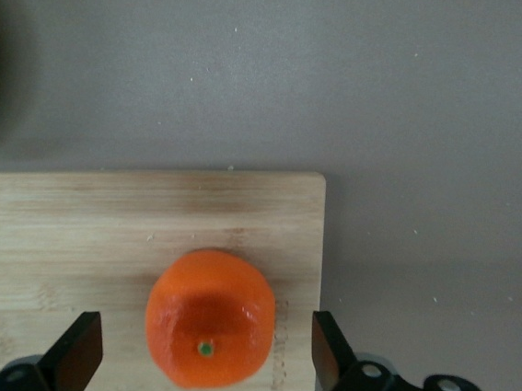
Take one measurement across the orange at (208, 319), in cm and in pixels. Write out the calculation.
Real span ≈ 7.0 cm
Edges: (145, 319), (274, 319)
Apparent span = 274 - 145 = 129 px
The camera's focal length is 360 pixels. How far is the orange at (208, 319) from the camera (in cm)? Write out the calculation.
Distance from the camera = focal length · real span / apparent span = 360 · 7.0 / 129 = 19.5 cm
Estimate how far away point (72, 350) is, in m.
0.122
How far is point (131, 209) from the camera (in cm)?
22.6
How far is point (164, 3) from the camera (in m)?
0.221
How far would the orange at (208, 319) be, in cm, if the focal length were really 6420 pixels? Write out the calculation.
Distance from the camera = focal length · real span / apparent span = 6420 · 7.0 / 129 = 348.4 cm
